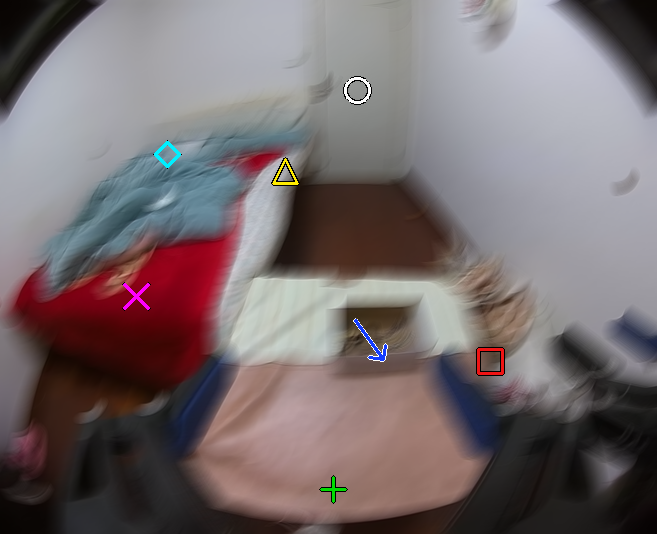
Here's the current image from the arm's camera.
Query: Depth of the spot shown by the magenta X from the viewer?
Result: About 22.1 inches
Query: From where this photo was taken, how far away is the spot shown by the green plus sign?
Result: About 12.2 inches
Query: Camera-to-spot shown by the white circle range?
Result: About 73.2 inches
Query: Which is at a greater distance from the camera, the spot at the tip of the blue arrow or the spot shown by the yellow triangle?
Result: The spot shown by the yellow triangle
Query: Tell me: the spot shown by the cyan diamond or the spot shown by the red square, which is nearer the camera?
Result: The spot shown by the red square
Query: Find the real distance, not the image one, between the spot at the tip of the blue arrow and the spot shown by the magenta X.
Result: About 26.5 inches
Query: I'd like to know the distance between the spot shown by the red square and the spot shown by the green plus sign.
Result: About 32.0 inches
